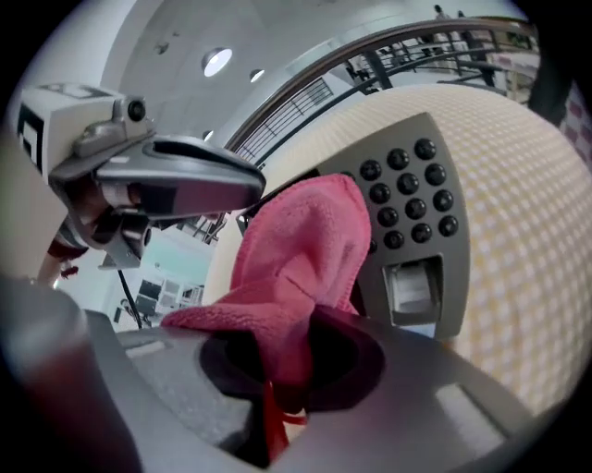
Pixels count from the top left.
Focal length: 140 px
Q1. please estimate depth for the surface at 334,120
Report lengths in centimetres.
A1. The z-distance from the camera to the surface at 334,120 is 42.7 centimetres.

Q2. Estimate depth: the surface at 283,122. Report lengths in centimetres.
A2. The camera sees the surface at 283,122 at a depth of 542.3 centimetres.

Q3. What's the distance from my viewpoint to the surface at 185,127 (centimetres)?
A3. Seen from the camera, the surface at 185,127 lies at a depth of 353.3 centimetres.

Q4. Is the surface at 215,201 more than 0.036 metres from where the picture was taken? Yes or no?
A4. yes

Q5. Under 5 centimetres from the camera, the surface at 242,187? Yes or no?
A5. no

